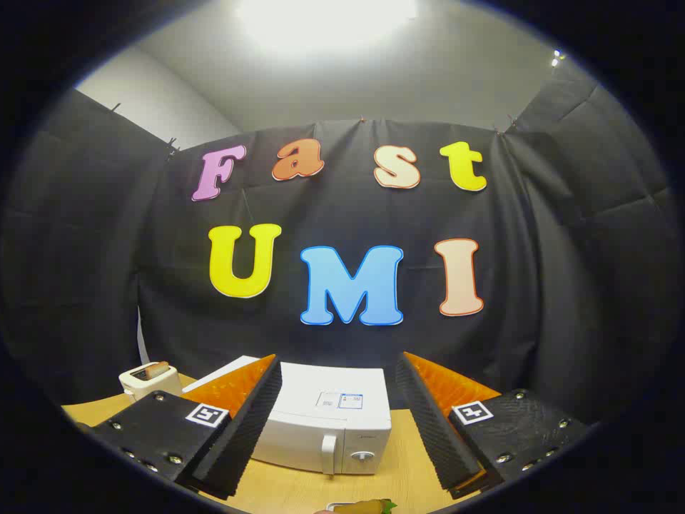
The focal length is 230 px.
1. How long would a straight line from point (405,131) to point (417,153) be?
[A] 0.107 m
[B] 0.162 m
[B]
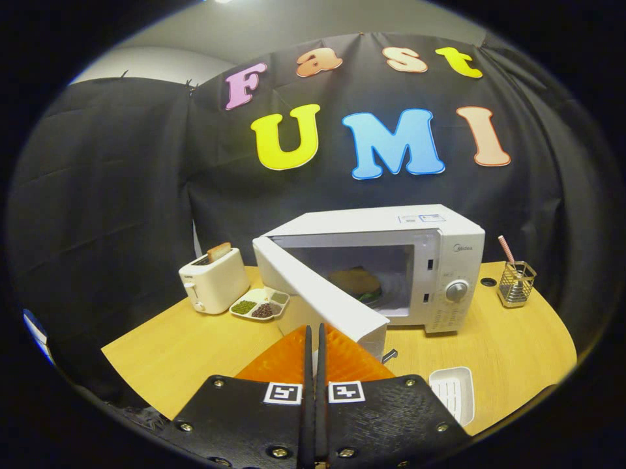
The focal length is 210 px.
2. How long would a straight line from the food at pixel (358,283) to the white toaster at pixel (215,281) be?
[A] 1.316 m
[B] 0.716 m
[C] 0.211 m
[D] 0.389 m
[D]
